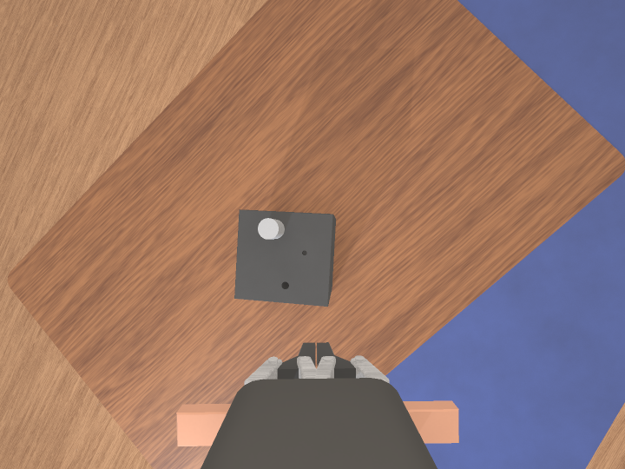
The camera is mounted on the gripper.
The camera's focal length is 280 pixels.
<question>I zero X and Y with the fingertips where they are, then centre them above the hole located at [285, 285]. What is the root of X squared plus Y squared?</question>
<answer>about 4 centimetres</answer>
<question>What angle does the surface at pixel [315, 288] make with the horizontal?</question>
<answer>about 0°</answer>
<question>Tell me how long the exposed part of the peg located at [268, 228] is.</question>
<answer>about 2 centimetres</answer>
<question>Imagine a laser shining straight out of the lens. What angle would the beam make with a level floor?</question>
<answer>about 83°</answer>
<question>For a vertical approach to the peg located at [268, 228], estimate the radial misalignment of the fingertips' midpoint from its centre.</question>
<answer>about 9 centimetres</answer>
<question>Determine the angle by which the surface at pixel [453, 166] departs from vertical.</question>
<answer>about 90°</answer>
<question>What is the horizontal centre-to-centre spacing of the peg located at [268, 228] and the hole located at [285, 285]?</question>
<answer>about 5 centimetres</answer>
